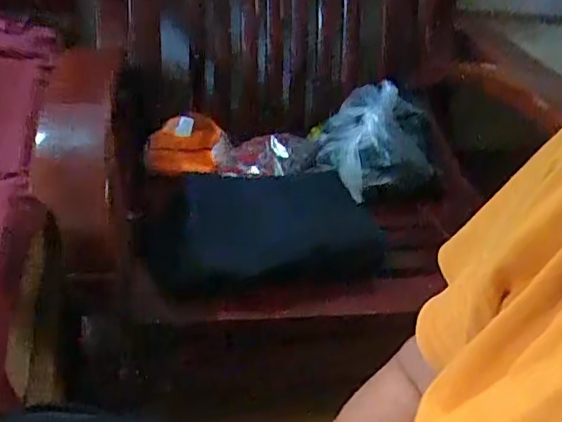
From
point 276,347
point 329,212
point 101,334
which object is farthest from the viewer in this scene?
point 329,212

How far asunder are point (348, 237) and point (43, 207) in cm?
46.7

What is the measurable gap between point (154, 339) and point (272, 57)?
55.5 cm

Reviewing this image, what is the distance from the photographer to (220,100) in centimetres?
107.1

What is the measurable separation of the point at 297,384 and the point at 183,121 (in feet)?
1.457

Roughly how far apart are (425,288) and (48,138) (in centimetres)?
47.0

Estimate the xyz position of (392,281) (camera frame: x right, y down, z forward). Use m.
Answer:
(0.140, 0.090, 0.744)

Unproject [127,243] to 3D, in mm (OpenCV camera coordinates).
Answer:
(-173, 37, 664)

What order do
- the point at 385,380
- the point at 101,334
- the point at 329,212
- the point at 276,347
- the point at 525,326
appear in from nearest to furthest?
the point at 525,326, the point at 385,380, the point at 101,334, the point at 276,347, the point at 329,212

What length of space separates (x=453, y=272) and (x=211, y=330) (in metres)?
0.372

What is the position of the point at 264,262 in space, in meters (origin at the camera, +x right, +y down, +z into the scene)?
(-0.024, 0.073, 0.841)

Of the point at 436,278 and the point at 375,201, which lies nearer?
the point at 436,278

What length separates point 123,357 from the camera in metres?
0.669

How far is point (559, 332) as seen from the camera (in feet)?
0.797

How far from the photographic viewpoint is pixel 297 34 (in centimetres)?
102.2

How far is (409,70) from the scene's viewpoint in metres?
1.001

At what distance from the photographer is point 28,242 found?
60.1 cm

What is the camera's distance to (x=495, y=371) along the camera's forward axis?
0.881ft

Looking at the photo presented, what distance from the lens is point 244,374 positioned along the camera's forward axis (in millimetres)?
739

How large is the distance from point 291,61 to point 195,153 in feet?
0.730

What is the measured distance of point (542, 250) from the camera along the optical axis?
262mm

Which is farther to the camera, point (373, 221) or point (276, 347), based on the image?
point (373, 221)
